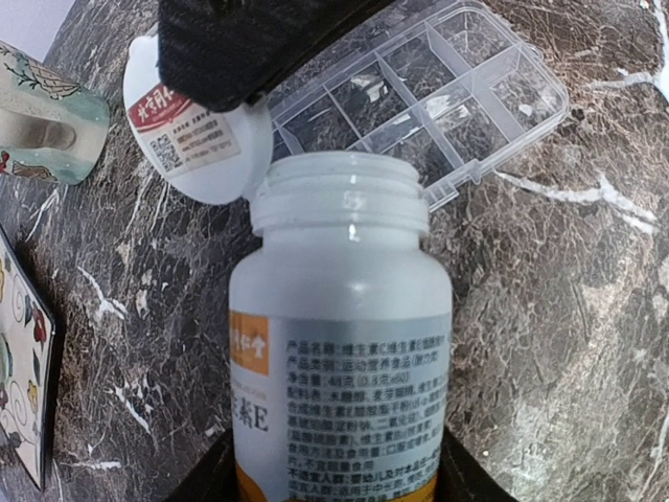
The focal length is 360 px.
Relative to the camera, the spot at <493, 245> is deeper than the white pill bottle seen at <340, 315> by 6.7 centimeters.
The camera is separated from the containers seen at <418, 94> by 13.8 centimeters.
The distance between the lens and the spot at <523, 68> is 12.1 centimeters.
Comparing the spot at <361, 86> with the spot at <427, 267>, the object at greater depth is the spot at <361, 86>.
